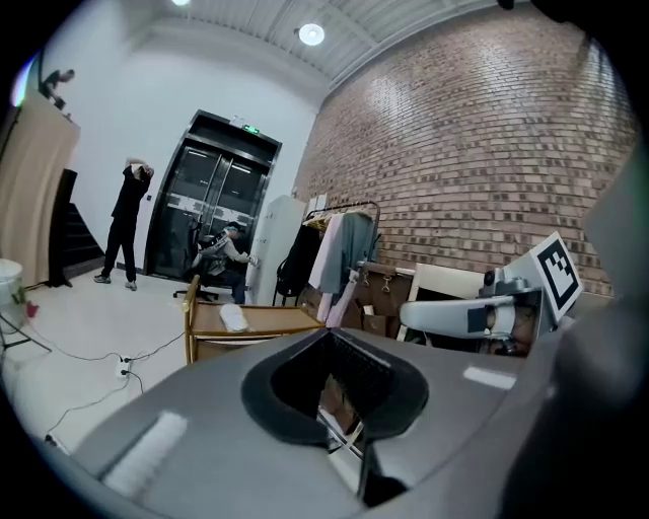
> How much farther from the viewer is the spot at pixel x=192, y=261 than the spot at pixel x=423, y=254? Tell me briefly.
2.2 ft behind.
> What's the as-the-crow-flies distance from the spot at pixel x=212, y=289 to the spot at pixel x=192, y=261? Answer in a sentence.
It's about 3.3 ft.
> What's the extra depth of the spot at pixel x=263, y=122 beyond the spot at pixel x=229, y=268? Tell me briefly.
by 2.0 ft
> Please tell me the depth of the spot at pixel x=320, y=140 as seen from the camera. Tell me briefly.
Depth: 8.4 ft.
